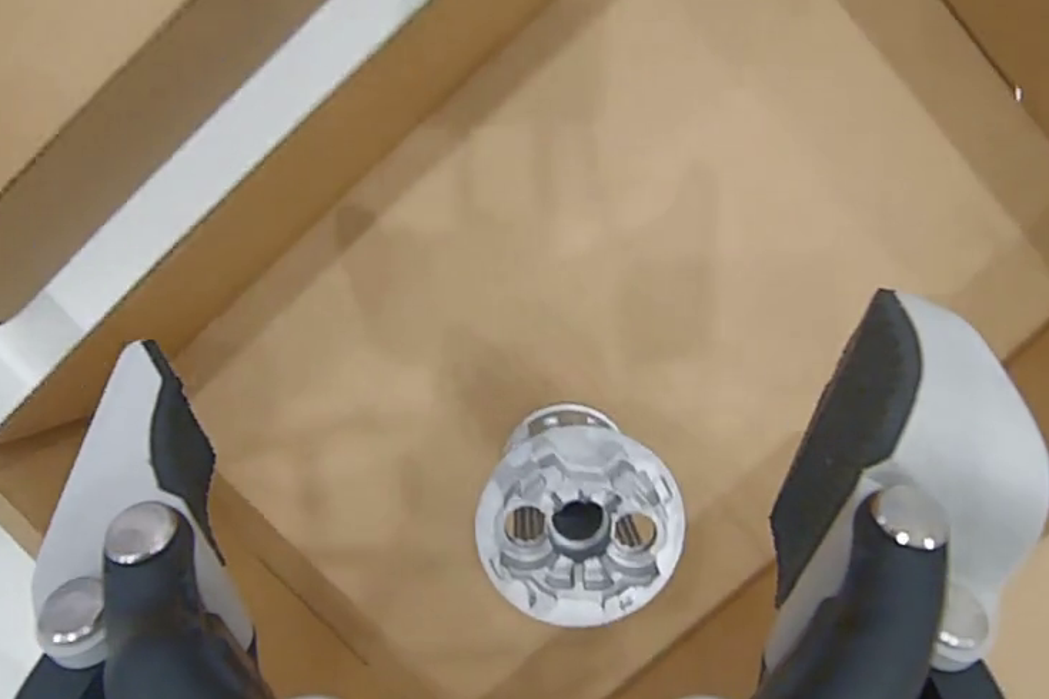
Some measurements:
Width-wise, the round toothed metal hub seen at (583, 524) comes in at 5.7 centimeters.
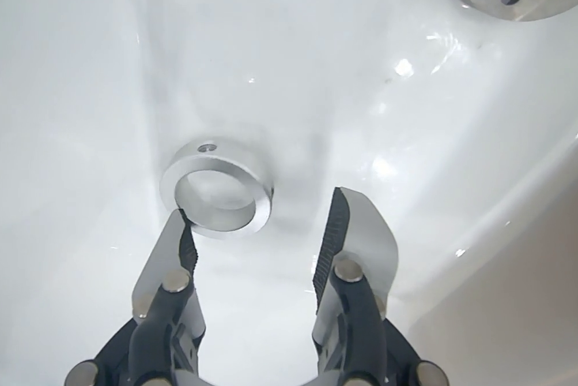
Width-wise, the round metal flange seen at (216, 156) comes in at 5.3 centimeters.
